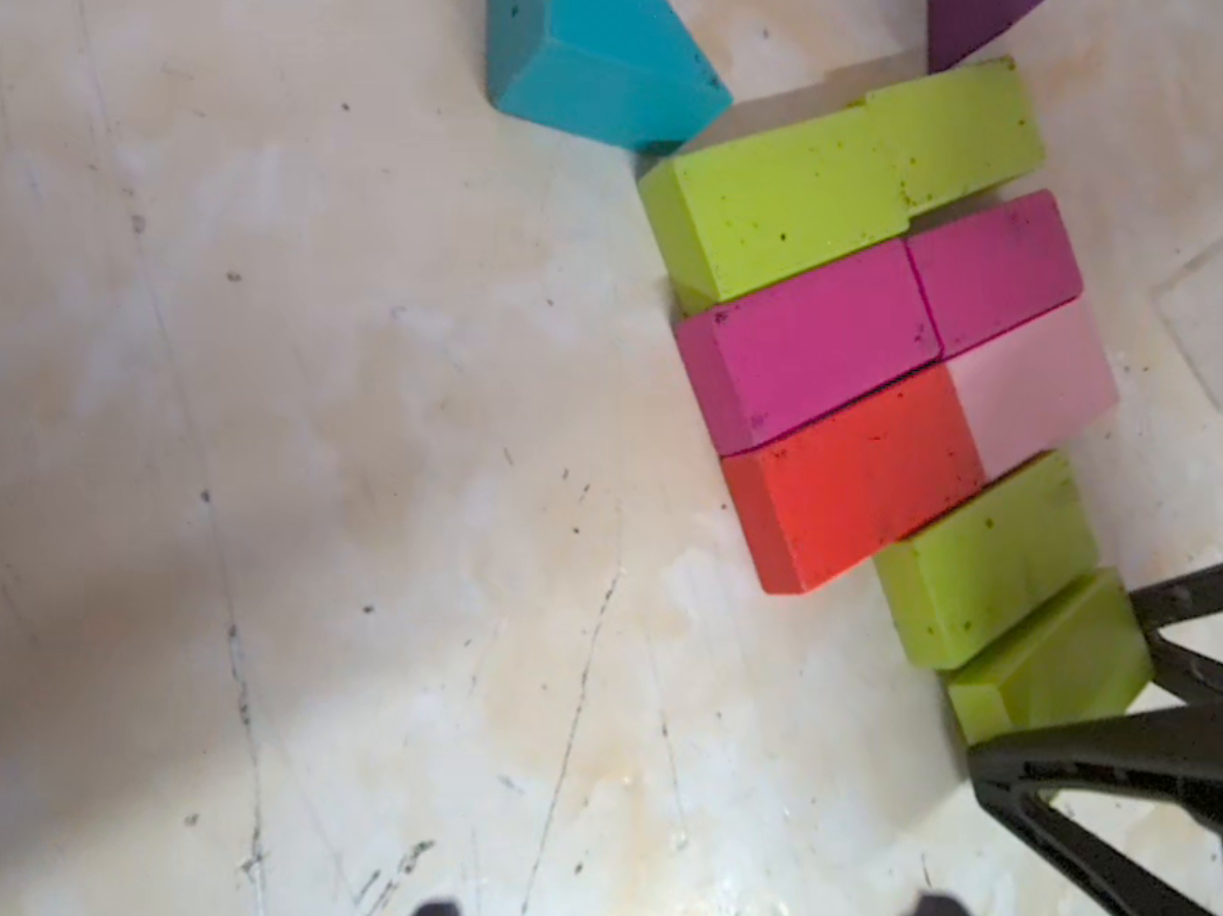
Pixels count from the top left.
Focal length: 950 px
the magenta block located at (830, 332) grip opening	28 millimetres
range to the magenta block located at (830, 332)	207 millimetres
